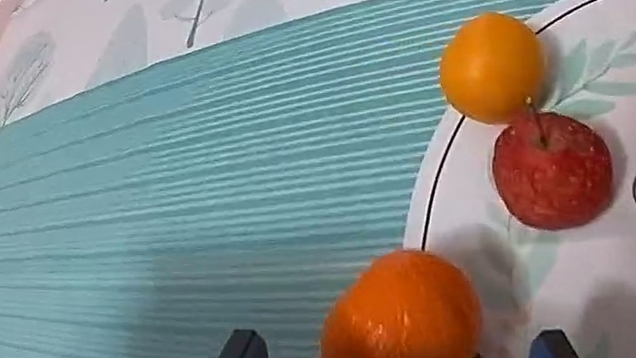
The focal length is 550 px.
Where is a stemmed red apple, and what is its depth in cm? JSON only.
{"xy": [551, 167], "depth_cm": 14.2}
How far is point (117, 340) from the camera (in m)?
0.215
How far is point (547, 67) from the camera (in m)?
0.182
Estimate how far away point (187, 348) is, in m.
0.199
